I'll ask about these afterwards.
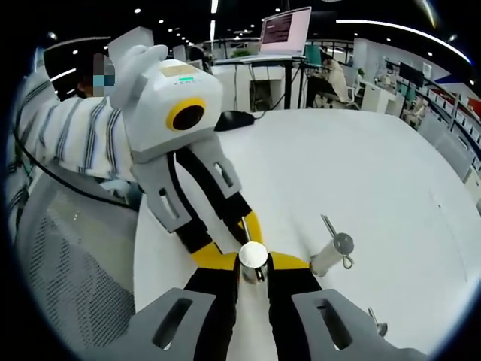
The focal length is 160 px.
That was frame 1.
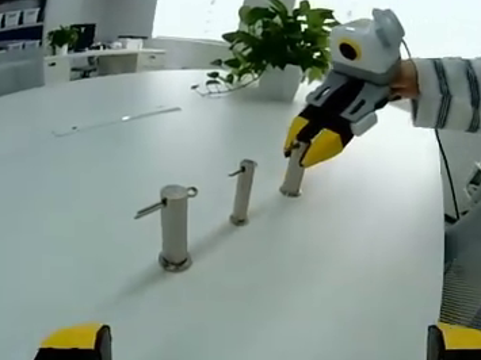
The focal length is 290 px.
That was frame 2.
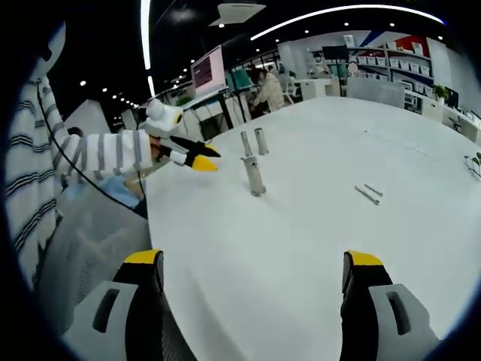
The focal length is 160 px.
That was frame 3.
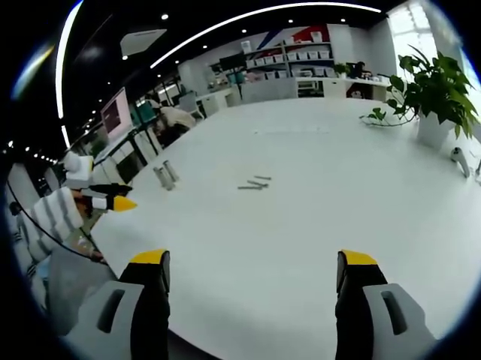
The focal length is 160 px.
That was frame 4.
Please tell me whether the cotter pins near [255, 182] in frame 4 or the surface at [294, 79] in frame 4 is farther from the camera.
the surface at [294, 79] in frame 4

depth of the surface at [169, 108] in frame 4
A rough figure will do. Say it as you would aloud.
one hundred ninety-nine centimetres

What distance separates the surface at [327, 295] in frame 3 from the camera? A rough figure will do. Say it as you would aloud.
twelve centimetres

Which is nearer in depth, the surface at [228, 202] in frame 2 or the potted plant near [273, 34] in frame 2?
the surface at [228, 202] in frame 2

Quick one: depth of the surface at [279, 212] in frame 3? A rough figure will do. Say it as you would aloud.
twenty-three centimetres

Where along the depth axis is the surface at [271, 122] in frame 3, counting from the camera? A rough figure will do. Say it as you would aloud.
fifty-nine centimetres

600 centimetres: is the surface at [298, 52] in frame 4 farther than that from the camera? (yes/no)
no

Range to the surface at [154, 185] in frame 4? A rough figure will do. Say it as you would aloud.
forty-five centimetres

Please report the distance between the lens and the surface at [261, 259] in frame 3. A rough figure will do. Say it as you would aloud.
seventeen centimetres

